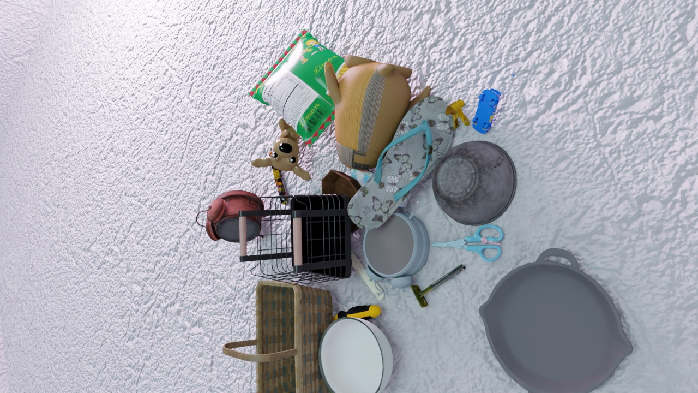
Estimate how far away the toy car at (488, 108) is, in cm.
83.6
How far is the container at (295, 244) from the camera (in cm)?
98.8
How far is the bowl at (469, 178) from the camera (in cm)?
82.5
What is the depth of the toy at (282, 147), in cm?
109.9
